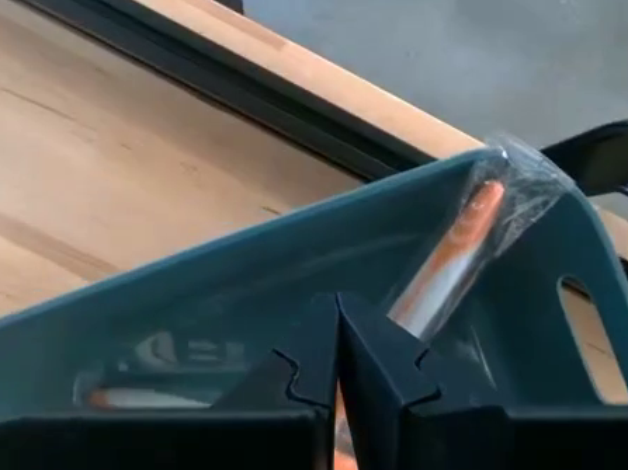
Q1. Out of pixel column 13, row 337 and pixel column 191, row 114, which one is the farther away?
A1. pixel column 191, row 114

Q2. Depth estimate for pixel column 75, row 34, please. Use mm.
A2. 201

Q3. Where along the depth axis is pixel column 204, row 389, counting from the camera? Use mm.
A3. 187

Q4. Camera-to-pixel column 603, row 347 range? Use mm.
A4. 215

